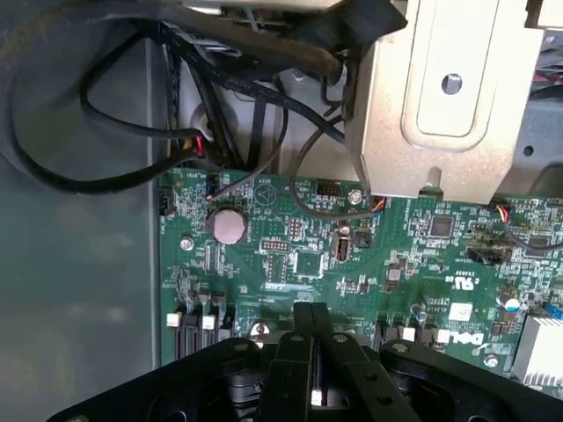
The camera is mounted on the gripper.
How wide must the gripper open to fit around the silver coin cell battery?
22 millimetres
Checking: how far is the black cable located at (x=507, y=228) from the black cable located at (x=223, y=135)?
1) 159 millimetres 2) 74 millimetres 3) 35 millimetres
1
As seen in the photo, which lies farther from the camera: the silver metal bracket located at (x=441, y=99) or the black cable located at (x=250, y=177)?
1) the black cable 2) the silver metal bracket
1
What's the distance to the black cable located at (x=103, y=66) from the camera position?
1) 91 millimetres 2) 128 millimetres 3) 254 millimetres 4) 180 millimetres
2
